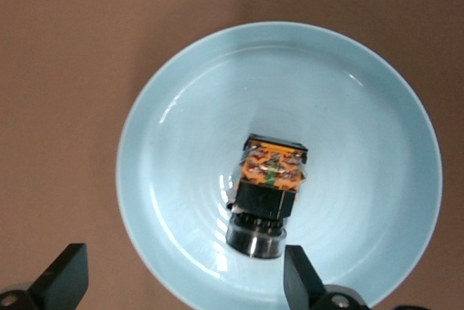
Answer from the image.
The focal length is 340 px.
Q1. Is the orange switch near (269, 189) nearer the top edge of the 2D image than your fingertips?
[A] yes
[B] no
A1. A

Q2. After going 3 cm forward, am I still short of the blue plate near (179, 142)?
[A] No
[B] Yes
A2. B

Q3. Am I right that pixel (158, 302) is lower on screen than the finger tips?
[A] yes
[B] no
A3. A

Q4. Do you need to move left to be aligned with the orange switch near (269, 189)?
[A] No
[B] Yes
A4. A

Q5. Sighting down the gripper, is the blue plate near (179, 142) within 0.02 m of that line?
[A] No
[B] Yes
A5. A

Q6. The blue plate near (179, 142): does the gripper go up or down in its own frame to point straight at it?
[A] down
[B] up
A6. B

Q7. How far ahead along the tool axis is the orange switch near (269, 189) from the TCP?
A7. 1.8 cm

